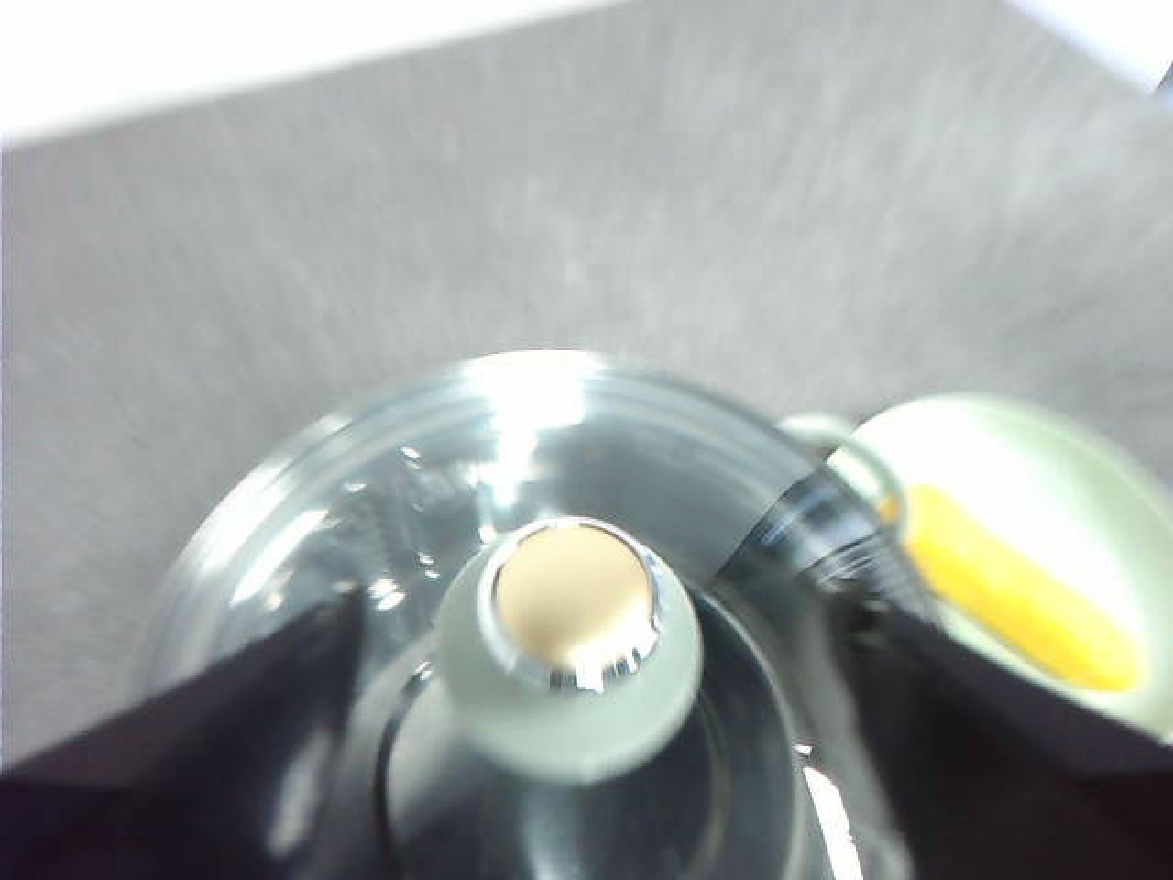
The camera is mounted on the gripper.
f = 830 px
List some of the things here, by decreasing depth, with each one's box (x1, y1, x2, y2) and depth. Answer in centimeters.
- light green bowl: [830, 394, 1173, 741]; 47.3 cm
- yellow corn cob: [905, 486, 1146, 691]; 40.5 cm

